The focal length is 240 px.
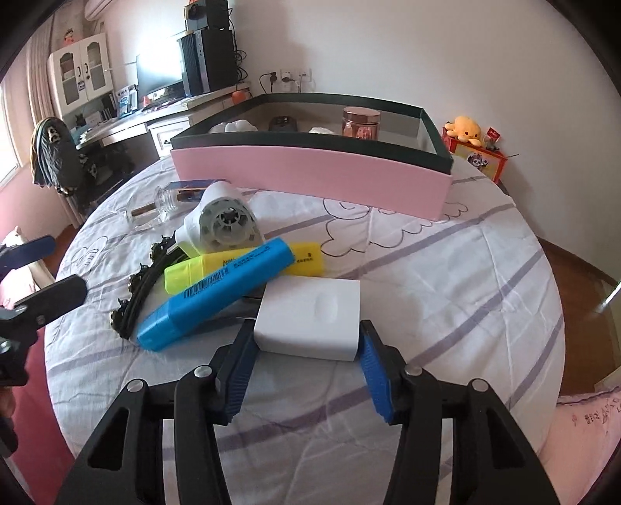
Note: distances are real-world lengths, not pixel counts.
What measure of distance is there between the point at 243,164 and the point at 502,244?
0.817ft

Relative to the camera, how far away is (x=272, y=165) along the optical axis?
19.8 centimetres

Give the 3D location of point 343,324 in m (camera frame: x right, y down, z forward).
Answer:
(0.017, 0.026, 0.104)

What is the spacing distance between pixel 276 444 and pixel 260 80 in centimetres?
150.2

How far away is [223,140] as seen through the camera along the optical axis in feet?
0.631

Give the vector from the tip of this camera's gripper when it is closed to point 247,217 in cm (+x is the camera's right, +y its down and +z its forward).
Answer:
(-3.7, -6.7, 1.5)

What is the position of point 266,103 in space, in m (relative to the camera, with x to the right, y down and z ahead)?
(-0.070, -0.291, 0.352)

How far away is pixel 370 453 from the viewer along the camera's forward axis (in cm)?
7.8

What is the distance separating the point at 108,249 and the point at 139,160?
7.716 ft

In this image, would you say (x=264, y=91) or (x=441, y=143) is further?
(x=264, y=91)

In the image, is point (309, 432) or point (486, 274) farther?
point (486, 274)

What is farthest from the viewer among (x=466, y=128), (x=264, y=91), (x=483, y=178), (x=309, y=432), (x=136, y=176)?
(x=264, y=91)

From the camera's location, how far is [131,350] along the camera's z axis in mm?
112

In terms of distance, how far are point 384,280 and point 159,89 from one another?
1765 mm

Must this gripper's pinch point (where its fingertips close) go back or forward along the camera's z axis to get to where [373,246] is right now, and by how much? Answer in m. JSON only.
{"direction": "forward", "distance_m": 0.035}

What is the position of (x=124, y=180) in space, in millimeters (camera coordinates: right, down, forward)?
(-1382, -651, 1342)

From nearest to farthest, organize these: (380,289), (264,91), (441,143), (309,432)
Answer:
(309,432) < (380,289) < (441,143) < (264,91)

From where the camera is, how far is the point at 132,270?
155mm

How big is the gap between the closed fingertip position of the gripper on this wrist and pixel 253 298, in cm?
3.7

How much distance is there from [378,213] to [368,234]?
0.099ft

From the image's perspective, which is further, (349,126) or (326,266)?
(349,126)

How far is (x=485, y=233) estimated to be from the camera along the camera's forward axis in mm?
169

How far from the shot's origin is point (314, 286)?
0.393 ft

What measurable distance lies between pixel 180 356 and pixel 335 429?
0.089 m

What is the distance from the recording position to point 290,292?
0.117 metres

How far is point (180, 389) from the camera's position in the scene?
2.52 inches

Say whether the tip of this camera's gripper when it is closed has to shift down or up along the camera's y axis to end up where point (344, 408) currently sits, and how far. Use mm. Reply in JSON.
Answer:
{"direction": "down", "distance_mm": 29}
